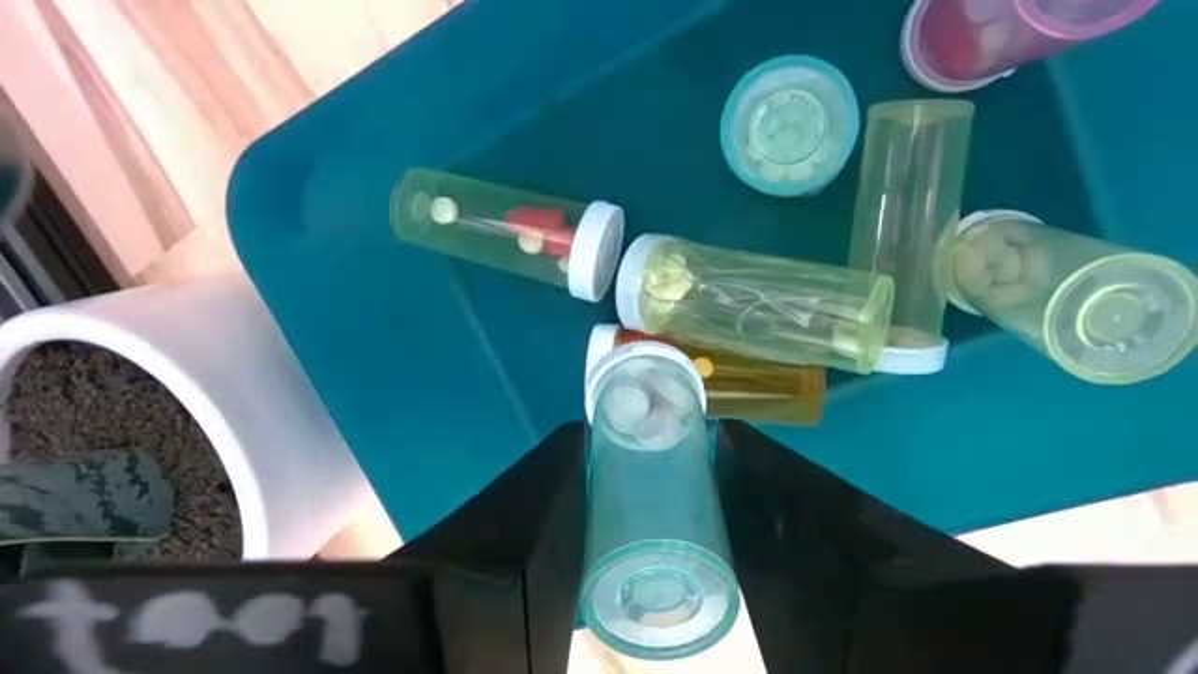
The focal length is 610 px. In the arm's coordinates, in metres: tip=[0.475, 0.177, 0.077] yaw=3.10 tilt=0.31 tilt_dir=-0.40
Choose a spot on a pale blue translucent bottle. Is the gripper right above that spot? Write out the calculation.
Pale blue translucent bottle: pixel (659, 581)
Spot straight below the gripper: (659, 448)
Gap right in the image ≈ 0.006 m
Gap up in the image ≈ -0.005 m
Image right, in the arm's axes = (cos(yaw), sin(yaw)) = (cos(3.10), sin(3.10)) = (-0.999, 0.042)
Image up, in the arm's axes = (-sin(yaw), cos(yaw)) = (-0.042, -0.999)
Move = gap right × image right + gap up × image up = 0.006 × (-0.999, 0.042) + (-0.005) × (-0.042, -0.999) = (-0.006, 0.005) m
New position = tip + move = (0.475, 0.177) + (-0.006, 0.005) = (0.469, 0.182) m
Length of the move = √((-0.006)² + 0.005²) = 0.008 m
Lined up (within 0.02 m)? 0.008 < 0.02, so yes
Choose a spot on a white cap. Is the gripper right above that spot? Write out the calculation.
White cap: pixel (596, 246)
Spot straight below the gripper: (659, 448)
Gap right in the image ≈ -0.026 m
Gap up in the image ≈ 0.032 m
Image right, in the arm's axes = (cos(yaw), sin(yaw)) = (cos(3.10), sin(3.10)) = (-0.999, 0.042)
Image up, in the arm's axes = (-sin(yaw), cos(yaw)) = (-0.042, -0.999)
Move = gap right × image right + gap up × image up = -0.026 × (-0.999, 0.042) + 0.032 × (-0.042, -0.999) = (0.025, -0.033) m
New position = tip + move = (0.475, 0.177) + (0.025, -0.033) = (0.500, 0.144) m
Length of the move = √(0.025² + (-0.033)²) = 0.041 m
Lined up (within 0.02 m)? 0.041 ≥ 0.02, so no
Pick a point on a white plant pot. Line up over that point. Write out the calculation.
White plant pot: pixel (193, 330)
Spot straight below the gripper: (659, 448)
Gap right in the image ≈ -0.119 m
Gap up in the image ≈ 0.013 m
Image right, in the arm's axes = (cos(yaw), sin(yaw)) = (cos(3.10), sin(3.10)) = (-0.999, 0.042)
Image up, in the arm's axes = (-sin(yaw), cos(yaw)) = (-0.042, -0.999)
Move = gap right × image right + gap up × image up = -0.119 × (-0.999, 0.042) + 0.013 × (-0.042, -0.999) = (0.118, -0.018) m
New position = tip + move = (0.475, 0.177) + (0.118, -0.018) = (0.593, 0.159) m
Length of the move = √(0.118² + (-0.018)²) = 0.119 m
Lined up before moving (within 0.02 m)? 0.119 ≥ 0.02, so no
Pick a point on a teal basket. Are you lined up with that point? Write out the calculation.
Teal basket: pixel (551, 96)
Spot straight below the gripper: (659, 448)
Gap right in the image ≈ -0.044 m
Gap up in the image ≈ 0.071 m
Image right, in the arm's axes = (cos(yaw), sin(yaw)) = (cos(3.10), sin(3.10)) = (-0.999, 0.042)
Image up, in the arm's axes = (-sin(yaw), cos(yaw)) = (-0.042, -0.999)
Move = gap right × image right + gap up × image up = -0.044 × (-0.999, 0.042) + 0.071 × (-0.042, -0.999) = (0.041, -0.073) m
New position = tip + move = (0.475, 0.177) + (0.041, -0.073) = (0.516, 0.104) m
Length of the move = √(0.041² + (-0.073)²) = 0.084 m
Lined up (within 0.02 m)? 0.084 ≥ 0.02, so no
